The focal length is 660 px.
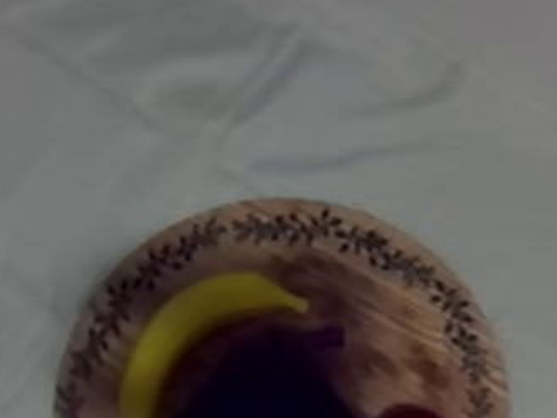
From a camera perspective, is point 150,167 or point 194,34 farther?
point 194,34

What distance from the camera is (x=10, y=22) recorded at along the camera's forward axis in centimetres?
55.0

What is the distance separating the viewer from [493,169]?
1.611ft

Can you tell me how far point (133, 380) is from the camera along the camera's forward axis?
403 millimetres

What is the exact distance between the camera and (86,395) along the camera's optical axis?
1.375 ft

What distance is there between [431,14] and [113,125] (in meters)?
0.288

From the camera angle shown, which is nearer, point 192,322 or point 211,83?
point 192,322

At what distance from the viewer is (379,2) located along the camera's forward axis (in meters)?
0.551

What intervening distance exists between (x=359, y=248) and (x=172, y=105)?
18.7cm

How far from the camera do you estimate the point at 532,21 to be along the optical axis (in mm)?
547

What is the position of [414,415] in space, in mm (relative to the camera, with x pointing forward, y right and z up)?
(388, 84, -129)

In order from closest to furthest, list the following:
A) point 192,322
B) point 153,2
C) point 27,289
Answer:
point 192,322, point 27,289, point 153,2

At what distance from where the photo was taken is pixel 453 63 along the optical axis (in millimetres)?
528

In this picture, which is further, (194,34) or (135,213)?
(194,34)

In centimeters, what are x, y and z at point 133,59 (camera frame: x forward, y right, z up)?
(53.0, -12.1, 12.5)

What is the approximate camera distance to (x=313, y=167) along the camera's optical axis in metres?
0.491

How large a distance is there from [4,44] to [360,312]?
386mm

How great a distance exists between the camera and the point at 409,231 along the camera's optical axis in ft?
1.548

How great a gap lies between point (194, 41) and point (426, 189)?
22.8 centimetres

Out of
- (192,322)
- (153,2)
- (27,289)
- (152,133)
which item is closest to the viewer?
(192,322)

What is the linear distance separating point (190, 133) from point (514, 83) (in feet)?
0.891

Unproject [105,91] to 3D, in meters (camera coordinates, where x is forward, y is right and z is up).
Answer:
(0.519, -0.142, 0.096)

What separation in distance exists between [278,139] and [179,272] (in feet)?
0.423
